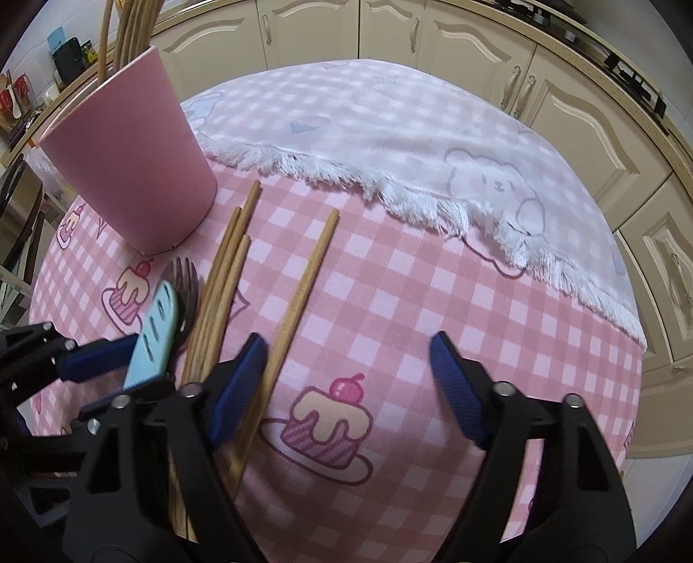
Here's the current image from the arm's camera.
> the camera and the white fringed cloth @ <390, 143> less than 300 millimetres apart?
Yes.
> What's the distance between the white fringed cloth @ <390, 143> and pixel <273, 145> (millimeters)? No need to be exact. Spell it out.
Eighty-three millimetres.
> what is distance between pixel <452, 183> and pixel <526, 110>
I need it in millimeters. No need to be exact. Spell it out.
Five hundred ninety-five millimetres.
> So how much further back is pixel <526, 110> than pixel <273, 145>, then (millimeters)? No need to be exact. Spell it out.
Two hundred ninety-eight millimetres.
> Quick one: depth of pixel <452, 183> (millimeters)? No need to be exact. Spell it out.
One hundred fifty-five millimetres.
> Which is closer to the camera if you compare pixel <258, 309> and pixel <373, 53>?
Pixel <258, 309>.
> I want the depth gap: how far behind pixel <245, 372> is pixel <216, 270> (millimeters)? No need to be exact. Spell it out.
Forty-three millimetres.
